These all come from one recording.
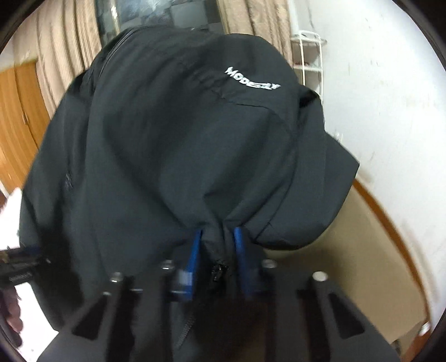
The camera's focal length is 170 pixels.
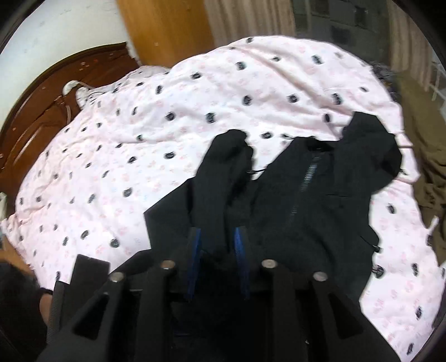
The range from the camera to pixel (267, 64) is 37 cm.
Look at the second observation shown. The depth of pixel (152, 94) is 44 cm.
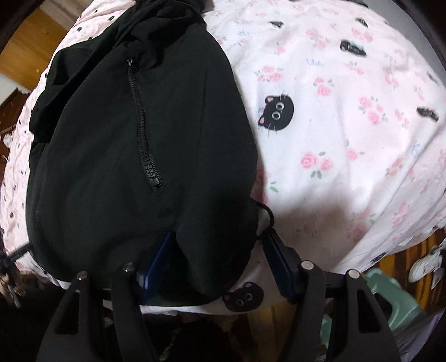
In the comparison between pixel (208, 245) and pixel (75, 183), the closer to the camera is pixel (208, 245).
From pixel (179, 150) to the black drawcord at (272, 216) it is 7 cm.
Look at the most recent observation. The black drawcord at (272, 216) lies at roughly 11 cm from the camera.
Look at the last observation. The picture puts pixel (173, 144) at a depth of 11 cm.
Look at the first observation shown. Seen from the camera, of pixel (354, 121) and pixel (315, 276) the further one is pixel (354, 121).
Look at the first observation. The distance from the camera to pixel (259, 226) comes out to 11 cm.
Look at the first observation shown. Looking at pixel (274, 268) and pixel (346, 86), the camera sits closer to pixel (274, 268).
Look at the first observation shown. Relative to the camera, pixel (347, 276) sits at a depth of 11 cm.
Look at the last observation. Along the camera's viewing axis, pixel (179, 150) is 11 cm out.
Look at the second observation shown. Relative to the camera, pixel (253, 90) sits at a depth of 41 cm.
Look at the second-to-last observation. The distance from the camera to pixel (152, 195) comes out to 34 cm.
